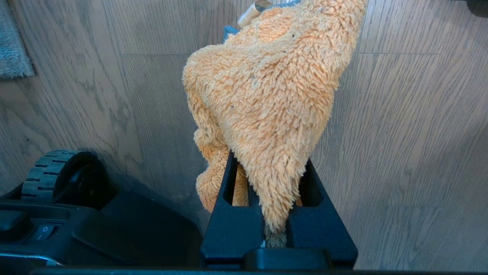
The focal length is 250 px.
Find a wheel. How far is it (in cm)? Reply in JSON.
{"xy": [51, 172], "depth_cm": 39.0}
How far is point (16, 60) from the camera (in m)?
0.40
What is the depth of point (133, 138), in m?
0.47
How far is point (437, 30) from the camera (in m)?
0.37
